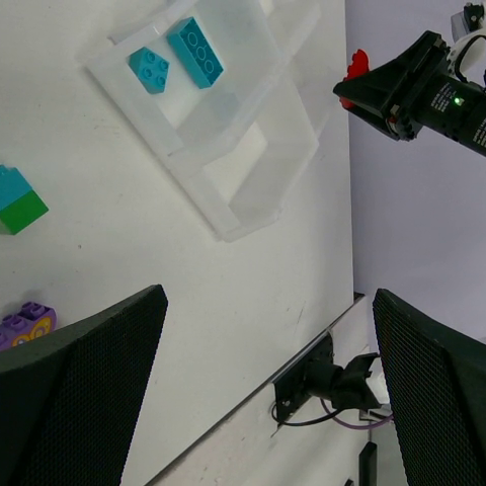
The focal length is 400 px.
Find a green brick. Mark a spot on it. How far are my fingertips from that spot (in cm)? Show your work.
Where the fingertips would meet: pixel (267, 292), depth: about 14.9 cm
Green brick: pixel (19, 215), depth: about 28.4 cm
Ahead = object depth - fingertip depth = 28.4 - 14.9 = 13.5 cm
Right of the fingertips: about -18.4 cm
Down from the fingertips: about -4.0 cm
Distance = sqrt(ahead^2 + right^2 + down^2) = sqrt(13.5^2 + (-18.4)^2 + (-4.0)^2) = 23.2 cm
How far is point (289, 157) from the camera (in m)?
0.54
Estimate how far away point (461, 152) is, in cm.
74.4
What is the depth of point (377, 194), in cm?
85.2
